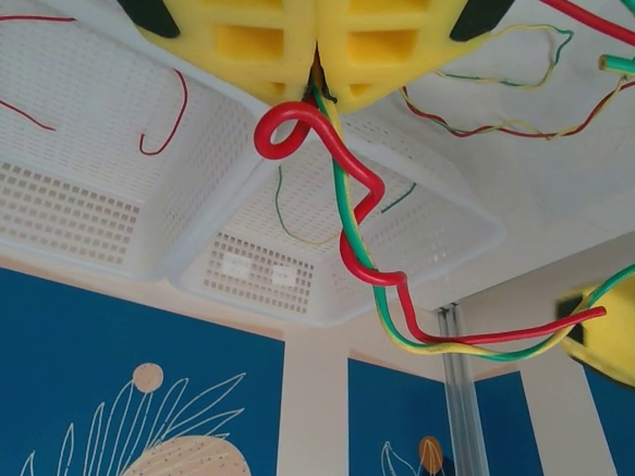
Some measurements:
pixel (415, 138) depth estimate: 46.3 cm
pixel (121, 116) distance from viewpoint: 43.8 cm
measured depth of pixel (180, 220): 47.2 cm
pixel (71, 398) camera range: 45.8 cm
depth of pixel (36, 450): 42.3 cm
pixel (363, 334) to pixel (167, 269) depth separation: 24.1 cm
